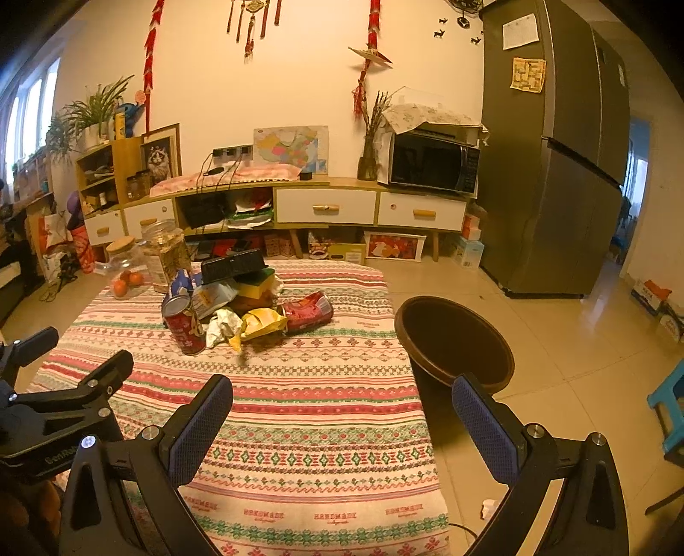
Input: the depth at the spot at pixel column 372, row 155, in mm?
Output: I'd say 1237 mm.
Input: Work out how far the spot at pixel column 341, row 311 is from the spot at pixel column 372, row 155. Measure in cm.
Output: ~111.3 cm
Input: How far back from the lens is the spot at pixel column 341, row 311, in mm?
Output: I'd estimate 466 mm.
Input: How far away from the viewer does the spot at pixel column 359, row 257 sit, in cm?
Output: Roughly 123.9 cm.
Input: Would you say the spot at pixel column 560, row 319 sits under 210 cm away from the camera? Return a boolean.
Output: true
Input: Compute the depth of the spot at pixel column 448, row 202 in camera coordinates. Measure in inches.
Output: 46.1 in from the camera.
